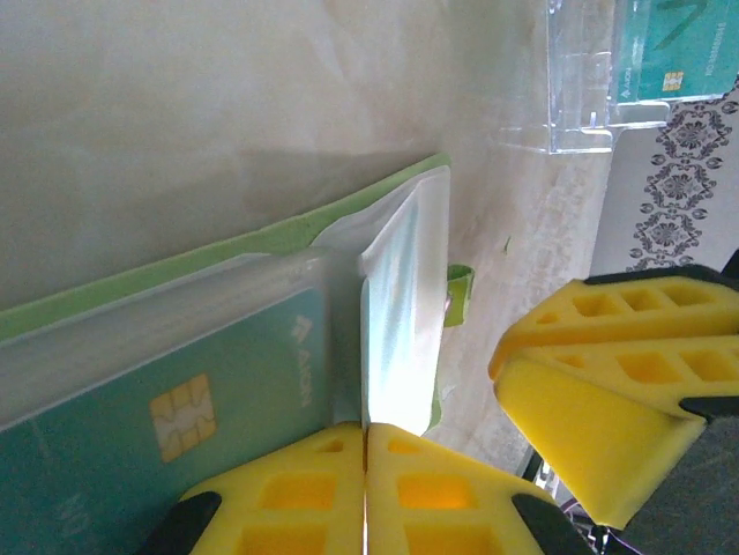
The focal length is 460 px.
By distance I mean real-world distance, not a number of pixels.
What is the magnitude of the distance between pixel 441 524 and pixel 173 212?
0.189ft

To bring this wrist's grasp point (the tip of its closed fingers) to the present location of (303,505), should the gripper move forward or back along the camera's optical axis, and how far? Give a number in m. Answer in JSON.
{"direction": "back", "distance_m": 0.022}

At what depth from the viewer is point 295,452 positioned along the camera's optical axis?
0.251ft

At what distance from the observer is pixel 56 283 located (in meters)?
0.057

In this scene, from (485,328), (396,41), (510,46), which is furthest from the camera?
(485,328)

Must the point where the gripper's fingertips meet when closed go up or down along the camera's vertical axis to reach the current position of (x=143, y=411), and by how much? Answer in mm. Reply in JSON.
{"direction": "up", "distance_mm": 17}

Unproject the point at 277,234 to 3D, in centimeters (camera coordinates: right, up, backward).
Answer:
(-1.5, 0.9, -8.4)

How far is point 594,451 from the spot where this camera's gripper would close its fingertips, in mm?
48

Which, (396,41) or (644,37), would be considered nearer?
(396,41)

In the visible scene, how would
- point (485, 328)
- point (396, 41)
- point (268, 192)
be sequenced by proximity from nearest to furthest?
point (268, 192) < point (396, 41) < point (485, 328)

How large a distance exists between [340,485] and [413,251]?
0.233ft

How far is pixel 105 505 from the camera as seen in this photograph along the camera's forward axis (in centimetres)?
5.7

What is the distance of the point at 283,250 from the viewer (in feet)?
0.270

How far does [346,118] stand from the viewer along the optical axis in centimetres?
9.8

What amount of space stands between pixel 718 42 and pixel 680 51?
1.5 centimetres

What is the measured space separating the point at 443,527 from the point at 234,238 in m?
0.055

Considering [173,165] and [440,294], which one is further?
[440,294]

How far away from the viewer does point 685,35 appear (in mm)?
222

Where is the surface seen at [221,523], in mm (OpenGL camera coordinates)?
(-18, -31, -57)

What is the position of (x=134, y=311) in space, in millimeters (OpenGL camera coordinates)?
(-30, -4, -61)

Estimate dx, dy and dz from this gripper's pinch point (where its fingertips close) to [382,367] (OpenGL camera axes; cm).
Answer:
(0.4, 1.3, -1.8)

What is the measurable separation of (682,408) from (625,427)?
1.1cm

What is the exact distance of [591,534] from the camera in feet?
1.348

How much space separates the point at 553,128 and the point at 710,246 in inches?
17.02

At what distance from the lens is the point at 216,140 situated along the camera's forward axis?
0.072m

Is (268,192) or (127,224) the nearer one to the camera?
(127,224)

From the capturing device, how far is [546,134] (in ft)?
0.794
